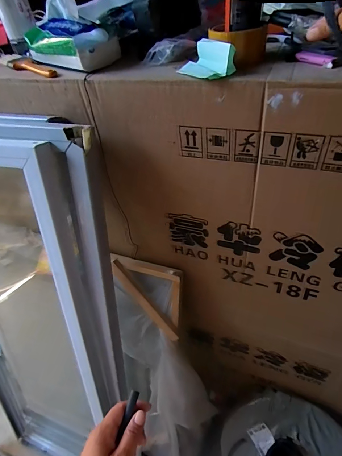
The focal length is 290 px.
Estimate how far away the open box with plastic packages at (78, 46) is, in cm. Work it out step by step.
Edges: (24, 35), (121, 55)
Real size ≈ 18.1 cm
Size in the image = √((121 - 24)² + (55 - 35)²) = 99 px
Depth = focal length × real size / size in the image = 290 × 18.1 / 99 = 53.0 cm
